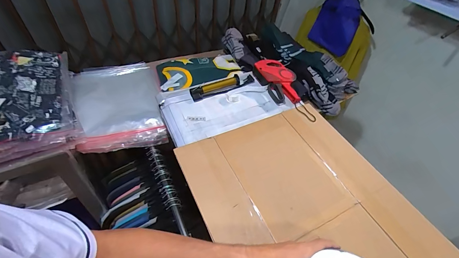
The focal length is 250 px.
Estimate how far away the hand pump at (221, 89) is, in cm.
90.6
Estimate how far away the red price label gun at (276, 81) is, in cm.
93.9
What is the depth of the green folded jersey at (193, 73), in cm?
111.6
